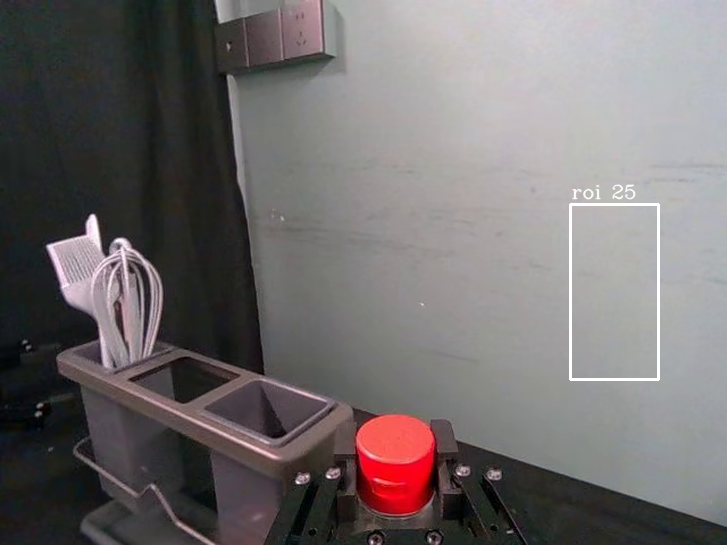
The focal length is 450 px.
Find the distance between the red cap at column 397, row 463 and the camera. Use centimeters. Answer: 13.7
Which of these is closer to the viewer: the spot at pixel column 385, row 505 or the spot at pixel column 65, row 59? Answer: spot at pixel column 385, row 505
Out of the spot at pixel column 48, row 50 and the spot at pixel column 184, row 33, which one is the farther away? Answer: spot at pixel column 184, row 33
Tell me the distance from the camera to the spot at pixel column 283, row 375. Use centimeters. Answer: 105.7
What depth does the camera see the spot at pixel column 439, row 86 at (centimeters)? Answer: 70.4
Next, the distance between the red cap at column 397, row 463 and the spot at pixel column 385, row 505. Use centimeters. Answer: 1.5
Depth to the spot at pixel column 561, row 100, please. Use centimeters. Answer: 62.2
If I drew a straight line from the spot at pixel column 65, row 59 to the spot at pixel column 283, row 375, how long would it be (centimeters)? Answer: 74.5
